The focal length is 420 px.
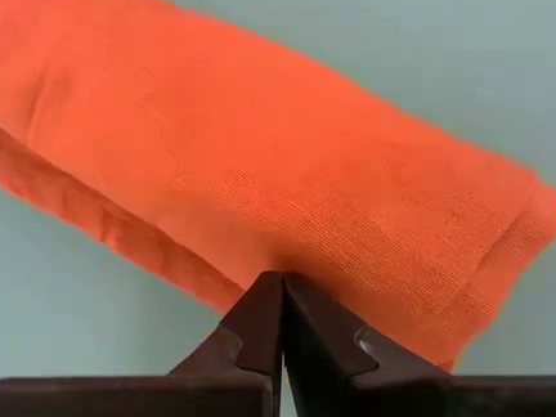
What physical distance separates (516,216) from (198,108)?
0.308 ft

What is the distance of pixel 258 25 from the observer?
0.170 metres

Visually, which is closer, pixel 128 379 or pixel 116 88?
pixel 128 379

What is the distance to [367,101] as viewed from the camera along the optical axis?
0.130 metres

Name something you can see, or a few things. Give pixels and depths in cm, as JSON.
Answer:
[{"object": "towel", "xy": [213, 166], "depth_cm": 12.2}]

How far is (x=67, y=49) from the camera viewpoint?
13.1 cm

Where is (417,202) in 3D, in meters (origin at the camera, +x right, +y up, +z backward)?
(0.037, 0.001, -0.116)

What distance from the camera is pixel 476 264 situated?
11.3 cm

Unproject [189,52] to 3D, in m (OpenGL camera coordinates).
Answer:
(-0.028, 0.049, -0.131)

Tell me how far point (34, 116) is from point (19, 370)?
102mm

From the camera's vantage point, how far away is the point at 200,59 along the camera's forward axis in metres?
0.130

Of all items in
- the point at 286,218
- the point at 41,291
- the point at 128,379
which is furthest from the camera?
the point at 41,291

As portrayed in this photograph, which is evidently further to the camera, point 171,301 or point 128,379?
point 171,301

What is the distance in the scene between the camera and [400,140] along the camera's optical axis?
0.122 m

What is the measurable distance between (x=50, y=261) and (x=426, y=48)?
0.171 meters

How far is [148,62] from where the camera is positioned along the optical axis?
0.129 m

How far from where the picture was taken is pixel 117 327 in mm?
157

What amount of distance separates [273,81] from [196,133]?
2.9 cm
